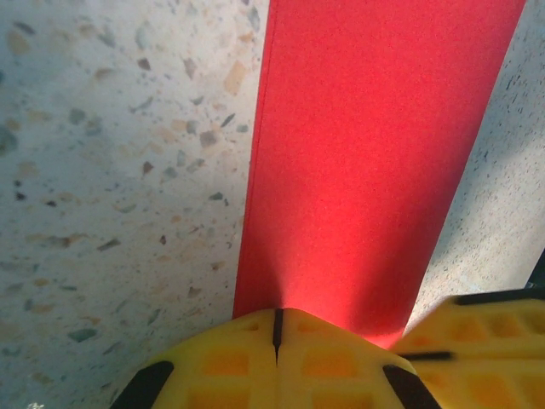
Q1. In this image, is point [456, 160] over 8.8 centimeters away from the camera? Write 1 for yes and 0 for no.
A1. 1

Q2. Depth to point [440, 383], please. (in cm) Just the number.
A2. 9.2

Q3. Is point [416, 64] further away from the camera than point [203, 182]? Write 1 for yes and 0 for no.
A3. 1

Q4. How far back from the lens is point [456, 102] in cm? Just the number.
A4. 11.5

